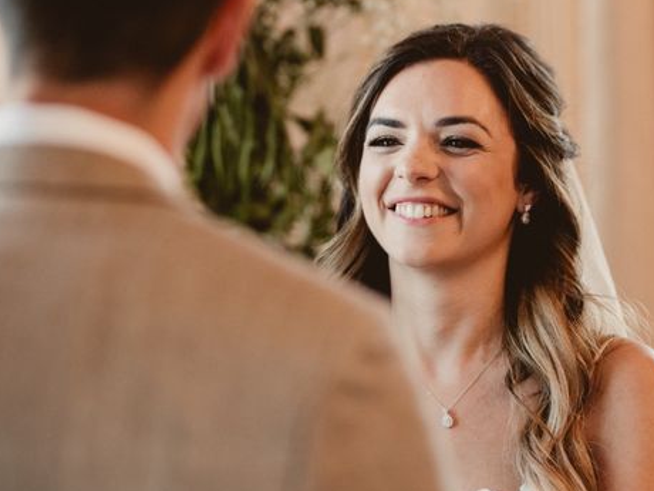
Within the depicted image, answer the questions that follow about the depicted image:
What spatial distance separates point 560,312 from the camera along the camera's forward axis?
250 centimetres

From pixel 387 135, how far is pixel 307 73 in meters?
1.20

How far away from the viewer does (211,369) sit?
2.96ft

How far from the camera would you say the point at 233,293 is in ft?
3.01

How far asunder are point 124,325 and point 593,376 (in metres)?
1.61

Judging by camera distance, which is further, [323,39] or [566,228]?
[323,39]

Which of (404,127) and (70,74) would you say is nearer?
(70,74)

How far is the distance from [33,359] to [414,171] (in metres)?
1.56

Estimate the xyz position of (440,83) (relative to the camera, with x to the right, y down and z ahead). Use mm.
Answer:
(191, -274, 2532)

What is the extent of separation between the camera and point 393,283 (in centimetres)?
259

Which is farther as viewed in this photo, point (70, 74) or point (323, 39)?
point (323, 39)

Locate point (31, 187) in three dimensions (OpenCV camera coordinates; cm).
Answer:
(-19, -4, 96)

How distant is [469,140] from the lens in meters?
2.47

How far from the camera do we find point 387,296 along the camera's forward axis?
2.68 m

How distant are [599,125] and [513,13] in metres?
0.44

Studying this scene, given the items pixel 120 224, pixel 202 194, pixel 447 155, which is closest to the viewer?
pixel 120 224

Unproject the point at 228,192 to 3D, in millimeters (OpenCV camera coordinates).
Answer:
(-216, -115, 3287)

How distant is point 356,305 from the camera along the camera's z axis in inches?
36.6

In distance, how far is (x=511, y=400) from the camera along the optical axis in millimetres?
2505

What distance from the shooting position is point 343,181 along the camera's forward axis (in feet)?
8.85

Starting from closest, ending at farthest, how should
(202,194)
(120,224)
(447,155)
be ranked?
(120,224), (447,155), (202,194)

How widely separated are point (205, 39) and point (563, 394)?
59.6 inches

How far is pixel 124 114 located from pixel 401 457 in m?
0.28
